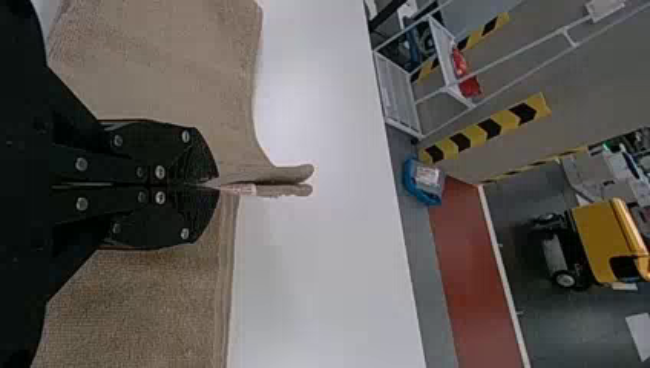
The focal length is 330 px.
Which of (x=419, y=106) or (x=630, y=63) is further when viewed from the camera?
(x=419, y=106)

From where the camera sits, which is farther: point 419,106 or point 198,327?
point 419,106

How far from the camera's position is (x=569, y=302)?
11.365ft

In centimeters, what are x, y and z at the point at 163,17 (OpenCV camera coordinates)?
(-16.9, -16.7, 33.4)

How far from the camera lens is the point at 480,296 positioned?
2.300m

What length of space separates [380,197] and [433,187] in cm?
164.7

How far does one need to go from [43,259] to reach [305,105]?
0.372 m

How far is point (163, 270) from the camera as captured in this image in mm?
252

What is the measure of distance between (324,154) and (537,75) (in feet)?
5.932

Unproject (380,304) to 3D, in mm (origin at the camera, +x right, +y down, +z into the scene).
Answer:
(62, 149, 407)

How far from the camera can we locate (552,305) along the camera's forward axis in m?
3.111

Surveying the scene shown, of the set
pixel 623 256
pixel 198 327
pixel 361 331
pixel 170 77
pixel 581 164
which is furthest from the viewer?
pixel 581 164

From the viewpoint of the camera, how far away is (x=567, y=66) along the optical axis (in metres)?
1.666

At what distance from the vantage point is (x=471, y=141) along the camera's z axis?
6.691ft

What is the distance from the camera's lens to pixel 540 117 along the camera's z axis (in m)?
1.781

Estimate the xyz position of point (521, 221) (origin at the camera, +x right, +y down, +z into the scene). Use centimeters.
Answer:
(194.5, 39.5, 335.2)

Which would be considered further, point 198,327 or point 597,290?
point 597,290

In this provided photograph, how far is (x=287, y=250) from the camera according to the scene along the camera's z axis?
349mm

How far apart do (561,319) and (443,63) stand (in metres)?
2.836

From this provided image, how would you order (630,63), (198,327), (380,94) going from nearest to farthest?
(198,327), (630,63), (380,94)

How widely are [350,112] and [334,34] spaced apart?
152 mm

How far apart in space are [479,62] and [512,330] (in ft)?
6.307

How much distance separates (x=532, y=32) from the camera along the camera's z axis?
6.087 ft
